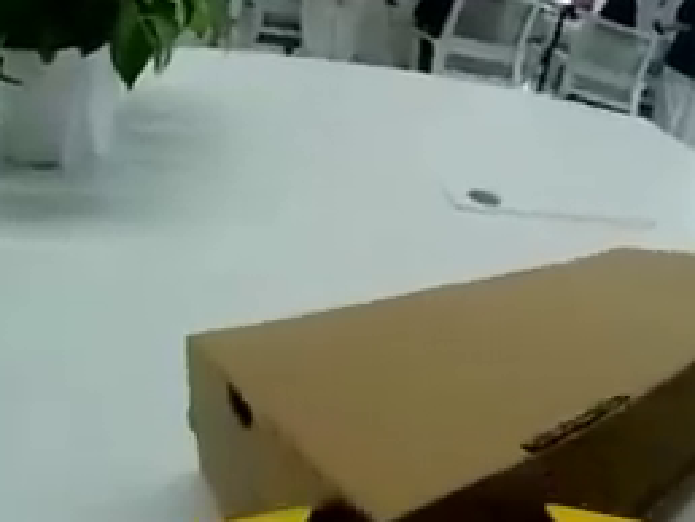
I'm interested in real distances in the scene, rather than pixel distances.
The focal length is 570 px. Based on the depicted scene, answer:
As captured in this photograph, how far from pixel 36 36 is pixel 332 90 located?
552 mm

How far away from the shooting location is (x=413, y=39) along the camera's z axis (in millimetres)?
2988

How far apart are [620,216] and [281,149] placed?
42.9cm

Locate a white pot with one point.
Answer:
(44, 114)

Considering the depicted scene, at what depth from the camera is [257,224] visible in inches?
19.75

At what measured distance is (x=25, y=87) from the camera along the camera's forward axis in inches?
18.54

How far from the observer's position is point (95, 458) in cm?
27.2

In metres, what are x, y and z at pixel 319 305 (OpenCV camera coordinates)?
(-0.021, 0.032, 0.417)

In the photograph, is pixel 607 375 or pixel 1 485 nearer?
pixel 607 375

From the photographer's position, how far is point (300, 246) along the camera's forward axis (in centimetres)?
48.3

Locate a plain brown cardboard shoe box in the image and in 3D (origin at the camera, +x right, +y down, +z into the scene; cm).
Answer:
[483, 421], at (3.1, 3.7, 12.5)

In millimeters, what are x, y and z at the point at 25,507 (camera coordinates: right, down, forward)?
(-169, 122, 237)

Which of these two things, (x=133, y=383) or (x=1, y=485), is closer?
(x=1, y=485)

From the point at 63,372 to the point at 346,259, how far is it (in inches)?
9.71

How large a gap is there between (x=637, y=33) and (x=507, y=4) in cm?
96.5

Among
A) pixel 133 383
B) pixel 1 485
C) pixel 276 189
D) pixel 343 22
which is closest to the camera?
pixel 1 485

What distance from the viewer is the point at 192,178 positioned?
558 millimetres

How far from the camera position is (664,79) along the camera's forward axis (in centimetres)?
334.3

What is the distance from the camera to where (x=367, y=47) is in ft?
9.830
